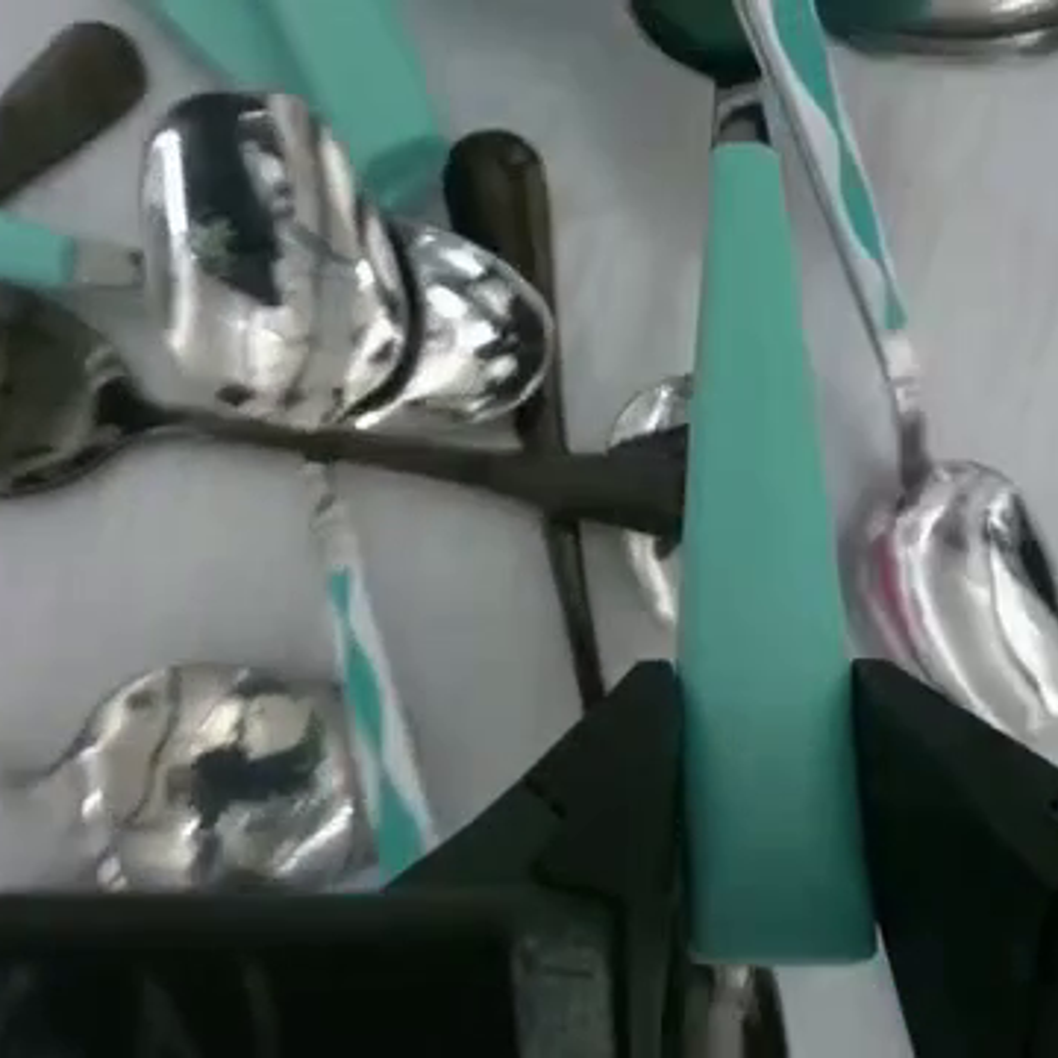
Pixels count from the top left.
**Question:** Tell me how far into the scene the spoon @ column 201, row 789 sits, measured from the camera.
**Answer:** approx. 6.3 in

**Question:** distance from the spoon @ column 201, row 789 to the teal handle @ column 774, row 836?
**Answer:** approx. 4.6 in

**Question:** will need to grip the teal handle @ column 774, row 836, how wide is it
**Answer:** approx. 0.7 in

